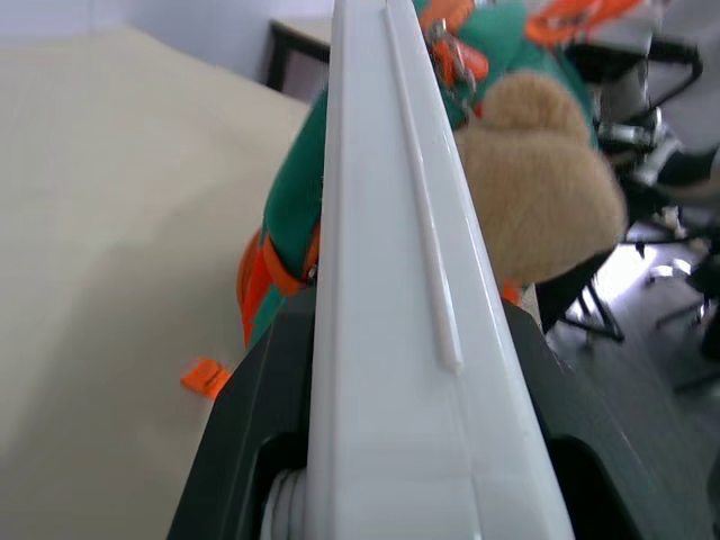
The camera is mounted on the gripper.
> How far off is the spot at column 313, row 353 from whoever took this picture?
7.1 cm
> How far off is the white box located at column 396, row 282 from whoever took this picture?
6.7 cm
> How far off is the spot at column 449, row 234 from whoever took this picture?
7.4 cm
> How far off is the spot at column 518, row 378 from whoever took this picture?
6.3 cm
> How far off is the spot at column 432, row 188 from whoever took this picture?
8.1 cm
